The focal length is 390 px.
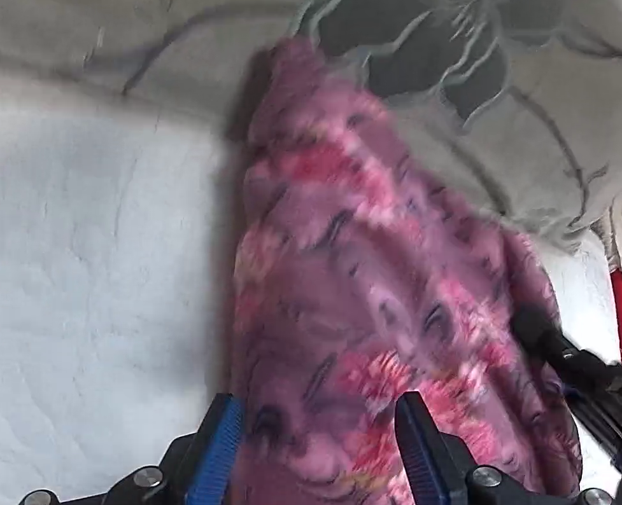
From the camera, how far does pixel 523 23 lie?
7.37 inches

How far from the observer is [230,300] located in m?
0.178

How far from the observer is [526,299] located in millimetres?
217

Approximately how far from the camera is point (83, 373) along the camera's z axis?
0.136 m

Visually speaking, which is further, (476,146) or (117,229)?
(476,146)

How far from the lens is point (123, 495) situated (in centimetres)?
6.1

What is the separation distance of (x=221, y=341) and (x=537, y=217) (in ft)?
0.982

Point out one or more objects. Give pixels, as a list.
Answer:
- floral purple garment (361,317)

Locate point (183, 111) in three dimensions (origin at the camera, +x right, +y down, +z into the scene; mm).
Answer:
(-72, -81, 204)

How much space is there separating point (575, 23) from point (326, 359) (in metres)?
0.260

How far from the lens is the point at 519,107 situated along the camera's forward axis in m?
0.231

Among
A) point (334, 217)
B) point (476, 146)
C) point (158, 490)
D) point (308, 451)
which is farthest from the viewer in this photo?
point (476, 146)

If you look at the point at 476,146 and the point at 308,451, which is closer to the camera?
the point at 308,451

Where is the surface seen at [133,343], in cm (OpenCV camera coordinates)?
(-7.6, 3.7, 15.1)

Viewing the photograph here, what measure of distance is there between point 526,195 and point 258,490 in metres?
0.298

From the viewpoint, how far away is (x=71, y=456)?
11.6 cm

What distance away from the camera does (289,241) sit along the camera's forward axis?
158 millimetres

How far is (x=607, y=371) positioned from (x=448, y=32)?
0.679 feet
